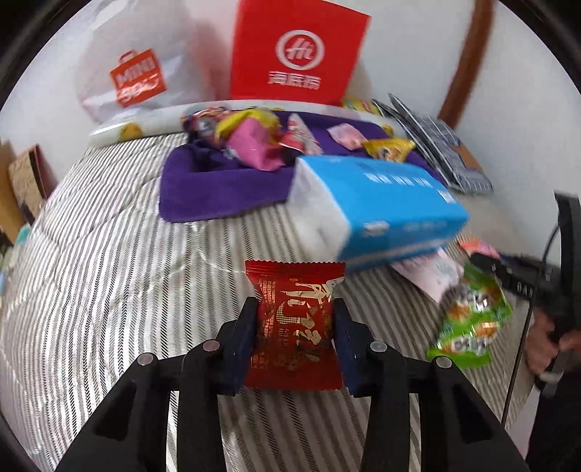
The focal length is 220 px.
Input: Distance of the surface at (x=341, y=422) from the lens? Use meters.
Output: 0.10 meters, roughly.
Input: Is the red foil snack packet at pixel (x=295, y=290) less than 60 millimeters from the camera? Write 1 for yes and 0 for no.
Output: 0
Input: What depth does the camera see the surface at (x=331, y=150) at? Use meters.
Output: 0.31 meters from the camera.
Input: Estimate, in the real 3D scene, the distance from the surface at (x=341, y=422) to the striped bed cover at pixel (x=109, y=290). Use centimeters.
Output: Estimated: 18 centimeters.
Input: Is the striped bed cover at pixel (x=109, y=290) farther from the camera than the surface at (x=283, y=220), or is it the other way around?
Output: It's the surface at (x=283, y=220).
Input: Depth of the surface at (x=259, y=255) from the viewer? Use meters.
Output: Around 0.17 meters.
